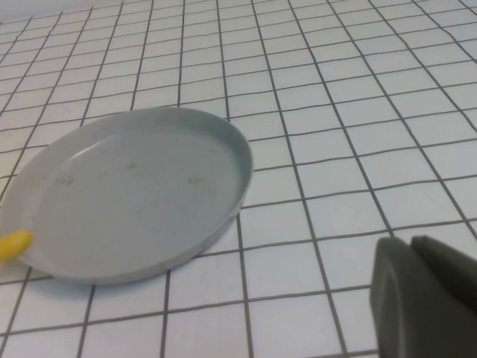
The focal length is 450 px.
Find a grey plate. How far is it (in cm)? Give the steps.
Location: (133, 193)
Endpoints: (17, 242), (250, 147)
Size in the image = sqrt((250 - 17)**2 + (242 - 147)**2) = 252 px
Physical size ~ 18.2 cm
Distance = focal length * physical size / size in the image = 450 * 18.2 / 252 = 32.5 cm
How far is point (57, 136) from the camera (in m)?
0.442
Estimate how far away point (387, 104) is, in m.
0.414
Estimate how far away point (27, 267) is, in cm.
31.7
